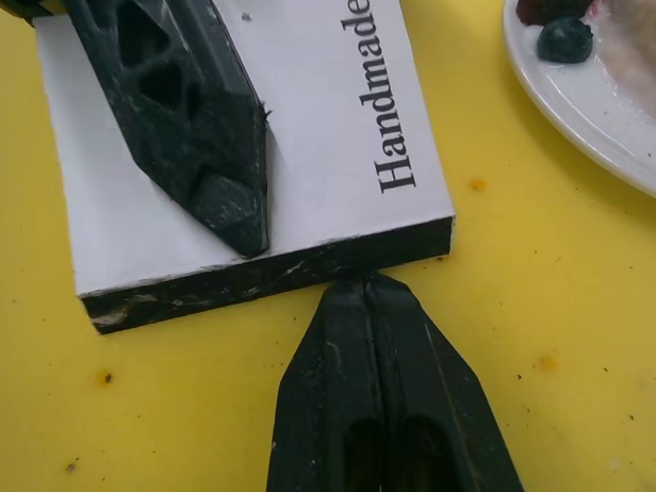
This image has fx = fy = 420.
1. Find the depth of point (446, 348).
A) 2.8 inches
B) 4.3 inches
A
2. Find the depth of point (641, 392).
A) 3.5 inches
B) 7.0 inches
A
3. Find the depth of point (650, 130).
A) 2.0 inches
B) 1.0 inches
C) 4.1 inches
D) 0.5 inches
C
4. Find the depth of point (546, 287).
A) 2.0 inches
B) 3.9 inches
B
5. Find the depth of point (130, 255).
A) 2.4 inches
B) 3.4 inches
B
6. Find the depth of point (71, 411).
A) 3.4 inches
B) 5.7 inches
A
